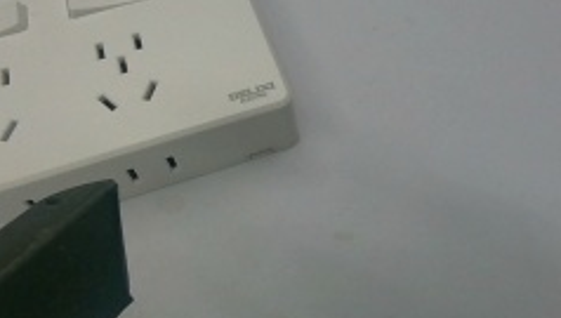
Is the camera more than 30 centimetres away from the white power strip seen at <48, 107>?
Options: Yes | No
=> No
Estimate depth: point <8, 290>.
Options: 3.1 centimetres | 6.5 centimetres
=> 6.5 centimetres
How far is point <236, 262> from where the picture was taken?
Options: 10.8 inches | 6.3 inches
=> 6.3 inches
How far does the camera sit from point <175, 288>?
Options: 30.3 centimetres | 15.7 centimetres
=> 15.7 centimetres
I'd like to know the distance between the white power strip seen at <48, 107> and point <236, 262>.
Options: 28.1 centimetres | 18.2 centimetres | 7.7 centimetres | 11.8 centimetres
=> 7.7 centimetres
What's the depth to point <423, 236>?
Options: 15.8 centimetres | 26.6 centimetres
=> 15.8 centimetres
